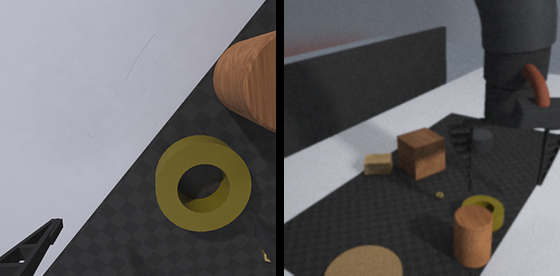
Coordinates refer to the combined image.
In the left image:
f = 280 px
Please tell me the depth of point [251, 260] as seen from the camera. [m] 0.197 meters.
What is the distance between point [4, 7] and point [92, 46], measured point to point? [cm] 5.3 centimeters.
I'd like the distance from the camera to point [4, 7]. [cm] 16.5 centimeters.
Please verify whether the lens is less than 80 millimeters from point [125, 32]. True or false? False.
